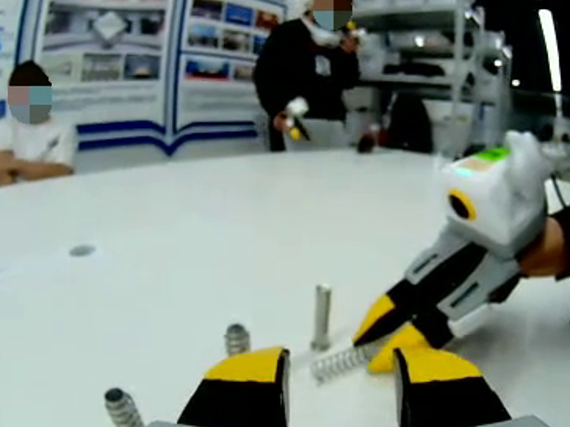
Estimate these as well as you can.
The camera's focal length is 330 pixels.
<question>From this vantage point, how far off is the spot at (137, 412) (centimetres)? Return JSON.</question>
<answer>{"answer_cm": 13.4}</answer>
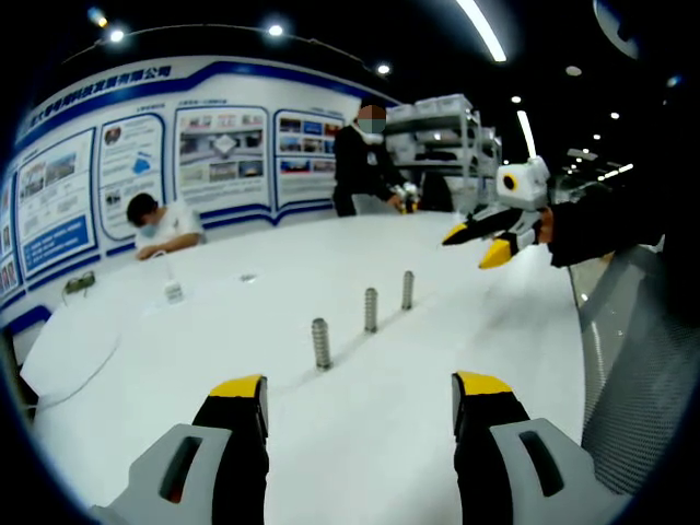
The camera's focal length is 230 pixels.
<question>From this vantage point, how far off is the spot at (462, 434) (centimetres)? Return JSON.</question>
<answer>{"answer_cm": 6.4}</answer>
